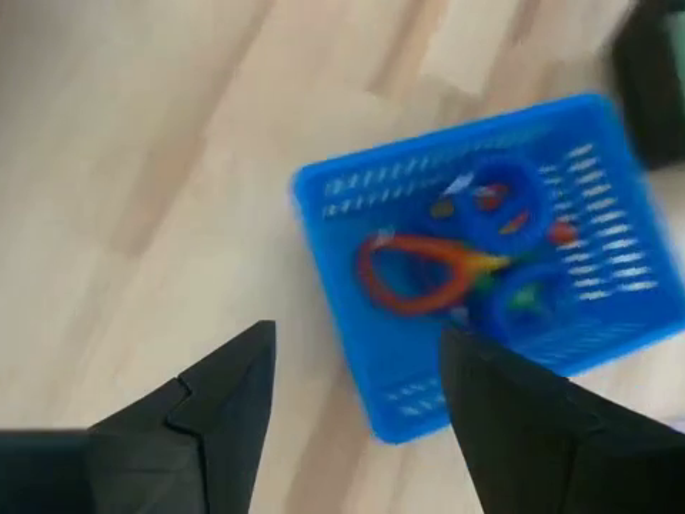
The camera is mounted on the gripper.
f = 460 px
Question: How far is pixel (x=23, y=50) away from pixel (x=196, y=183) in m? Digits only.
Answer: 0.116

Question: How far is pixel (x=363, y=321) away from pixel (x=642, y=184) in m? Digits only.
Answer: 0.143

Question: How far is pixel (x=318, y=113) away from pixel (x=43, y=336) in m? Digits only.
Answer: 0.178

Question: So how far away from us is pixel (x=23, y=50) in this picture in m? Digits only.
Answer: 0.235

